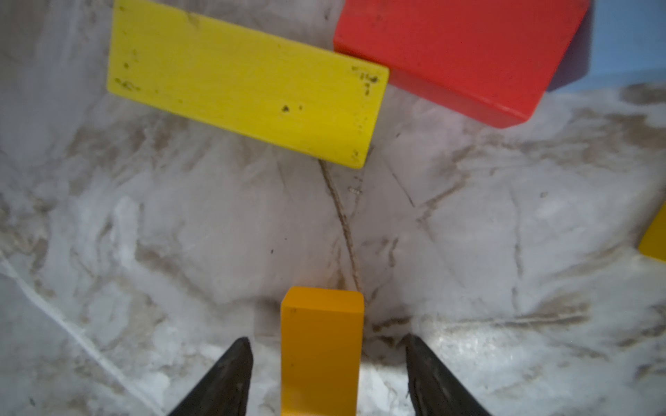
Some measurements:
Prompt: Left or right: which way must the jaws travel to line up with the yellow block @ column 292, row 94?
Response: Left.

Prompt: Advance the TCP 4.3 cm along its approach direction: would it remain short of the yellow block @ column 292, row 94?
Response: No.

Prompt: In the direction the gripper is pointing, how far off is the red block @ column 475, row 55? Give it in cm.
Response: 2 cm.

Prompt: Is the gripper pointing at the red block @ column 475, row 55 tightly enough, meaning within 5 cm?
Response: No.

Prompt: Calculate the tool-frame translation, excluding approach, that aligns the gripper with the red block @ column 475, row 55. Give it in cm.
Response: Right 4 cm, up 10 cm.

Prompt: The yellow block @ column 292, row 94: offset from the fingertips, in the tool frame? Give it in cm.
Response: Left 1 cm, up 9 cm, forward 2 cm.

